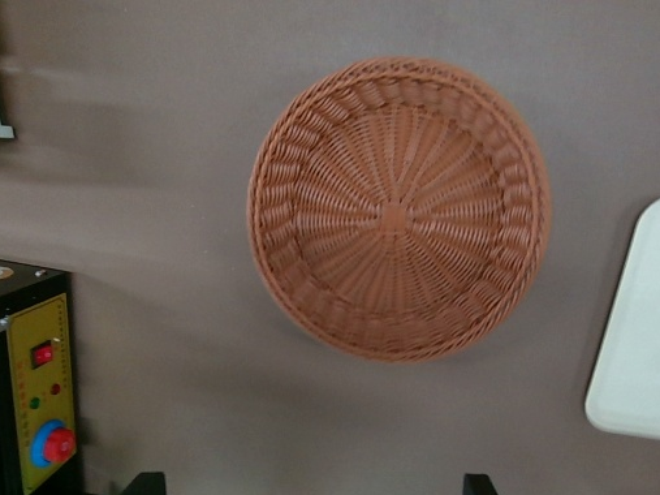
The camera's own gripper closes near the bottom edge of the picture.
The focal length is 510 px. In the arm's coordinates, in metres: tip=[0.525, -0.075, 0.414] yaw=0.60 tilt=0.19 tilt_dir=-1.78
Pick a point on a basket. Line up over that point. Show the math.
Basket: at (400, 185)
Spot straight below the gripper: (395, 258)
Offset right in the image ~ 0.005 m
Offset up in the image ~ 0.076 m
Image right, in the arm's axes = (cos(yaw), sin(yaw)) = (cos(0.60), sin(0.60)) = (0.825, 0.565)
Image up, in the arm's axes = (-sin(yaw), cos(yaw)) = (-0.565, 0.825)
Move = offset right * image right + offset up * image up = 0.005 * (0.825, 0.565) + 0.076 * (-0.565, 0.825) = (-0.039, 0.066) m
Goal = tip + move = (0.525, -0.075) + (-0.039, 0.066) = (0.486, -0.009) m
Distance to move = sqrt((-0.039)**2 + 0.066**2) = 0.077 m
Lined up already (within 0.02 m)? 0.077 >= 0.02, so no
